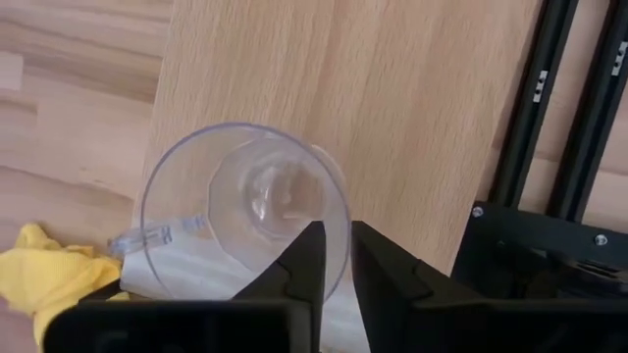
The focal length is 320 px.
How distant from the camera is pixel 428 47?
0.555 feet

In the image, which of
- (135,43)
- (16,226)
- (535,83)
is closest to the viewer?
(535,83)

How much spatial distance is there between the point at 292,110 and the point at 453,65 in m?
0.090

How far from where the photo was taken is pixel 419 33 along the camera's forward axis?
0.555 feet

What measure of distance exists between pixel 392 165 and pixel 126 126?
317 mm

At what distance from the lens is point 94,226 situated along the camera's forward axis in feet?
1.223

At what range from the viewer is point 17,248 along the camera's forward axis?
0.354m

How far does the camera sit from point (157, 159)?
0.196m

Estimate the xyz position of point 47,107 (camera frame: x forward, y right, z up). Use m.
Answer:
(0.369, -0.310, 0.084)

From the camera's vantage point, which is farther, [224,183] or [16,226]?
[16,226]

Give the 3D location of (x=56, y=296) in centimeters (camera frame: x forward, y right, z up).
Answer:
(32.5, -26.5, -12.2)

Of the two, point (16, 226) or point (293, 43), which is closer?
point (293, 43)

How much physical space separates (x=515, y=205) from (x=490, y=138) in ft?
0.548

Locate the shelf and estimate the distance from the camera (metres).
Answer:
[393,117], 0.174 metres

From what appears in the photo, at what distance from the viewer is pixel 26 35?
36.5cm

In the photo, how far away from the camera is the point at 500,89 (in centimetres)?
16.6

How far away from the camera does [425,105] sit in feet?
0.562

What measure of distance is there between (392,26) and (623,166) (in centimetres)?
28.3
